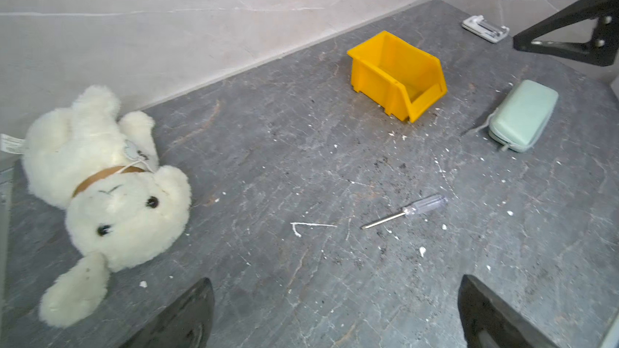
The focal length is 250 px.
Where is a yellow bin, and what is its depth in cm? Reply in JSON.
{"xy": [409, 68], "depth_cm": 52.7}
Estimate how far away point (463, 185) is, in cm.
41.5
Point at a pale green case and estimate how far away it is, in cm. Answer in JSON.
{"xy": [519, 120], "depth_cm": 45.2}
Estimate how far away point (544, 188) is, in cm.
41.3
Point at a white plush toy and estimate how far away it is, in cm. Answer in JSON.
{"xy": [90, 158], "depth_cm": 31.5}
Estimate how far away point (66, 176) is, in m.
0.308
